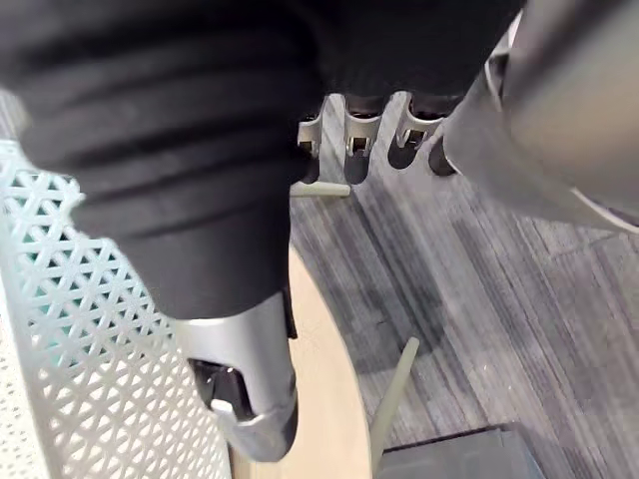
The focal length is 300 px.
Q1. Is the spot at 552,346 nearer the camera than the spot at 26,341 is? (yes/no)
A1. no

Q2. Estimate the distance between the camera and the spot at 187,453. In mm, please. No need to be exact. Leave out the unit.
A2. 248

Q3. State how much farther from the camera the spot at 508,222 is than the spot at 114,258. In mm, please. No need to be exact. Leave out the unit.
A3. 325

Q4. Quick sanity check: the spot at 168,441 more than 400mm out from the camera? (yes/no)
A4. no

Q5. What's the range from the camera to the spot at 31,391 (mm)? No need to be exact. Leave out the unit.
A5. 164

